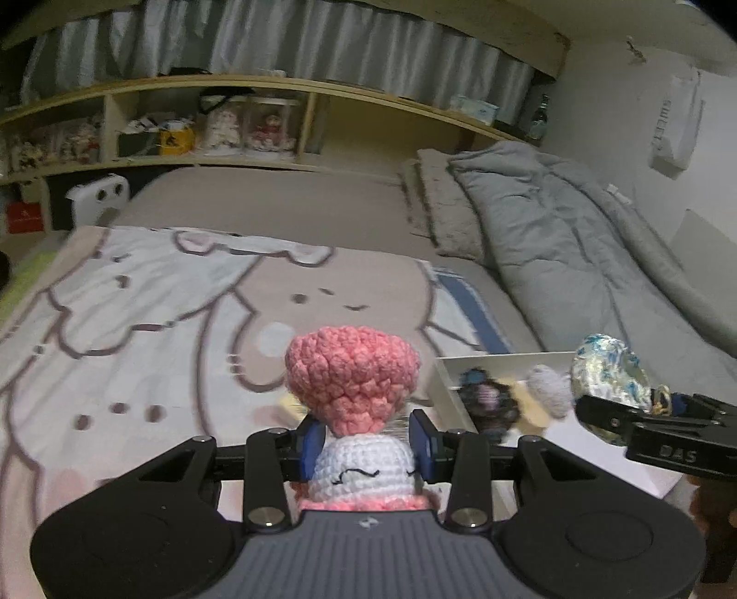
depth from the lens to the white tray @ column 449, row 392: 35.9 cm
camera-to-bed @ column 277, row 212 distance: 73.3 cm
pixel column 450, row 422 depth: 36.0 cm
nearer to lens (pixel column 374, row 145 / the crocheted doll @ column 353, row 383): the crocheted doll @ column 353, row 383
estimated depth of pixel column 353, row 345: 13.1 cm
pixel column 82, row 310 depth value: 34.7 cm
